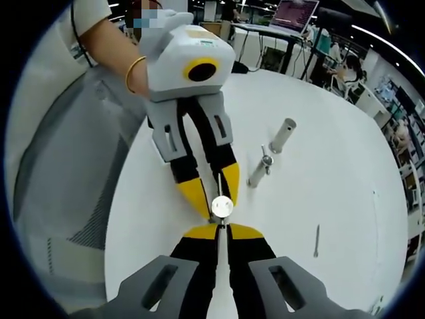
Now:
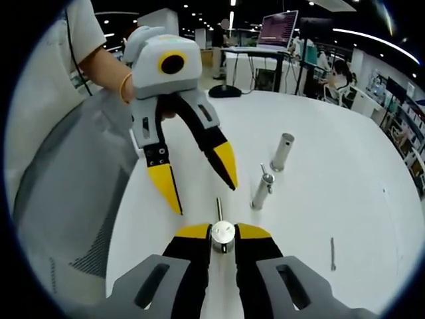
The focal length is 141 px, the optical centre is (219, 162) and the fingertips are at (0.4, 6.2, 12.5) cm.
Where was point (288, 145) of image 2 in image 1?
[289, 130]
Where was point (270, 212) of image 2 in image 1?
[264, 192]
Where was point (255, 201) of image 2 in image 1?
[252, 180]
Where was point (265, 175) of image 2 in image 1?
[265, 156]
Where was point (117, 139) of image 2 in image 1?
[117, 108]
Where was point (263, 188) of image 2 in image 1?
[262, 169]
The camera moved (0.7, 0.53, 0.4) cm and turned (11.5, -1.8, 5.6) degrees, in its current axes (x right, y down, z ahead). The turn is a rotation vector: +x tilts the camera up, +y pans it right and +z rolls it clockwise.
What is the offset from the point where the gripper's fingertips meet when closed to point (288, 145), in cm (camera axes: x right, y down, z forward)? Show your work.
Match in image 1: (289, 130)
Lens distortion: too large to triangulate
Depth by eye ≈ 17.7 cm
Right of the camera ≈ 9.5 cm
Down from the camera ≈ -2.3 cm
From the fingertips = (right, down, depth) - fingertips = (9.5, -2.3, 17.7) - (0.4, 6.2, 12.5) = (9.1, -8.5, 5.2) cm
Between the fingers? no
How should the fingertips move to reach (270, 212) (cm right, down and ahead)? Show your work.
Match in image 1: (264, 192)
Lens distortion: small
With the camera's turn undone = (264, 192) rotated by (-11.5, 1.8, -5.6) degrees = (276, 219)
Shift in y = 219 - 212 = 7 px, too small to triangulate
Depth by eye ≈ 17.2 cm
Right of the camera ≈ 6.9 cm
Down from the camera ≈ 6.7 cm
From the fingertips = (right, down, depth) - fingertips = (6.9, 6.7, 17.2) - (0.4, 6.2, 12.5) = (6.5, 0.5, 4.7) cm
Between the fingers? no
